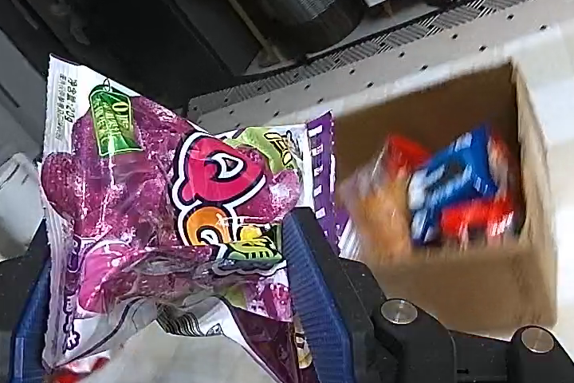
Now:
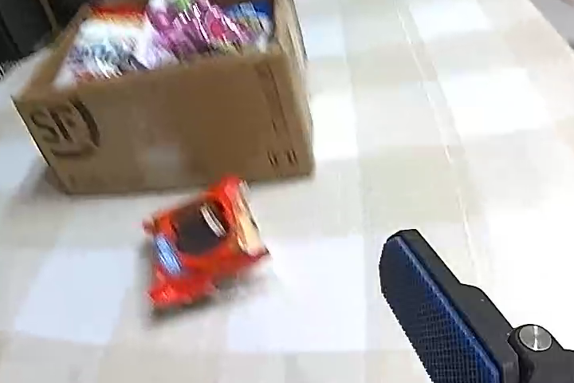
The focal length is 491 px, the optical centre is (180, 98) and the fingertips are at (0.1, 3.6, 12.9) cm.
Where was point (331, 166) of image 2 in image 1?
[572, 312]
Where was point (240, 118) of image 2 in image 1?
[487, 292]
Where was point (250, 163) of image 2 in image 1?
[496, 321]
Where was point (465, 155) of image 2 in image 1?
out of view
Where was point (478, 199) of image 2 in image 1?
out of view
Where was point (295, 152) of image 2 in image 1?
[540, 316]
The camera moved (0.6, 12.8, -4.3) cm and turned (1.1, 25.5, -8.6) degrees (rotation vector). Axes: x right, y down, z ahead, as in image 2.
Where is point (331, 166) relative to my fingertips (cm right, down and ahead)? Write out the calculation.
In image 1: (572, 312)
Lens distortion: too large to triangulate
Depth by eye ≈ 35.0 cm
Right of the camera ≈ 11.2 cm
Down from the camera ≈ 5.0 cm
From the fingertips = (right, down, depth) - fingertips = (11.2, 5.0, 35.0) - (0.1, 3.6, 12.9) = (11.1, 1.4, 22.1) cm
Between the fingers? no
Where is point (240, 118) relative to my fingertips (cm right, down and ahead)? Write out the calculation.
In image 1: (487, 292)
Lens distortion: too large to triangulate
Depth by eye ≈ 33.0 cm
Right of the camera = (x - centre x) * depth / focal length = (240 - 180) * 33.0 / 491 = 4.0 cm
Down from the camera = (y - centre y) * depth / focal length = (118 - 98) * 33.0 / 491 = 1.3 cm
From the fingertips = (right, down, depth) - fingertips = (4.0, 1.3, 33.0) - (0.1, 3.6, 12.9) = (3.9, -2.3, 20.1) cm
Between the fingers? no
